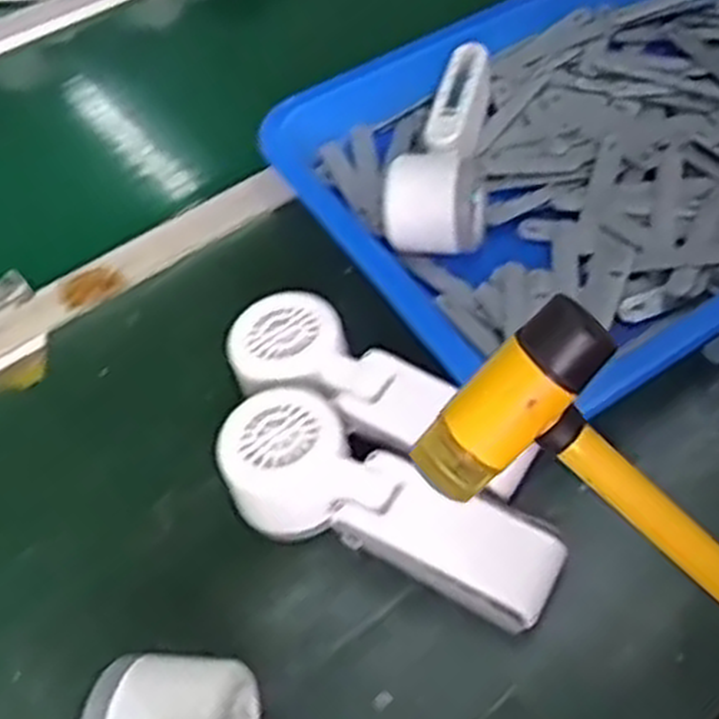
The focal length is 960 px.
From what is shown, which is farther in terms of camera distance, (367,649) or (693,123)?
(693,123)

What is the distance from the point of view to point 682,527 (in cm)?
27.5

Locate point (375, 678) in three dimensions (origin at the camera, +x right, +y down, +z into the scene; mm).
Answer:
(9, 140, 437)

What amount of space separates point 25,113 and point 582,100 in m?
0.649

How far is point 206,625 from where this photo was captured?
1.535ft

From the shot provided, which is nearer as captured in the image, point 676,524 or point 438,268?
point 676,524

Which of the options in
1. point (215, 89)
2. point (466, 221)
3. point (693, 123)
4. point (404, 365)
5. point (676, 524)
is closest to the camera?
point (676, 524)

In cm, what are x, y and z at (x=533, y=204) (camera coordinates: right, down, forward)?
(10.9, -9.7, 59.0)

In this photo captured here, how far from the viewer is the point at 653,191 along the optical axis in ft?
1.886

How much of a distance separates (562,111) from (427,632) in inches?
14.31

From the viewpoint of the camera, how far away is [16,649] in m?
0.479

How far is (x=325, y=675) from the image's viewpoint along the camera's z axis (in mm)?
443

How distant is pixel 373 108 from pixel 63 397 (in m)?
0.282

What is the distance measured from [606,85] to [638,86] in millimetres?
22

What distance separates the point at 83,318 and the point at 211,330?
84 mm

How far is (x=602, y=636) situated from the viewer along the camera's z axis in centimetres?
42.7

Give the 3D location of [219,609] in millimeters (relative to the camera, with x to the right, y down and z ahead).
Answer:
(-63, 116, 471)

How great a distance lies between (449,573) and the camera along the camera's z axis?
1.411 ft

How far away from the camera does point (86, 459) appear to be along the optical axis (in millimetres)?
539

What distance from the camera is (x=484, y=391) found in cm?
26.3

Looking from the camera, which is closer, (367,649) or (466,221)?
(367,649)

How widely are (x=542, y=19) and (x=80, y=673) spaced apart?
51.9 centimetres

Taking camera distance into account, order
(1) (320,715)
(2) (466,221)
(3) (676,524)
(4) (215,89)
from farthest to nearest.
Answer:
(4) (215,89) → (2) (466,221) → (1) (320,715) → (3) (676,524)
